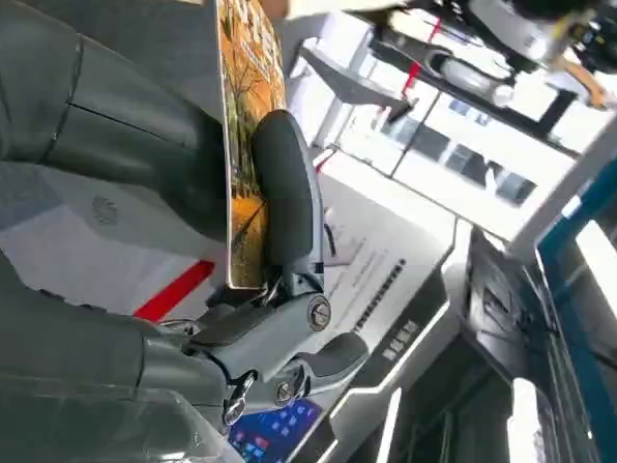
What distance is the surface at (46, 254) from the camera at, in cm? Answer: 186.4 centimeters
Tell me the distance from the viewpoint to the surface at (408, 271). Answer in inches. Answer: 207.7 inches
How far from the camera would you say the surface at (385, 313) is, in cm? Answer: 550.5 centimeters
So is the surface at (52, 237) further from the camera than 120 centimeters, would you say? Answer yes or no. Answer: yes
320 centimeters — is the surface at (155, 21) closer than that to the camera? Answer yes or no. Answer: yes
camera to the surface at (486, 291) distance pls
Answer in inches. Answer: 114.5 inches
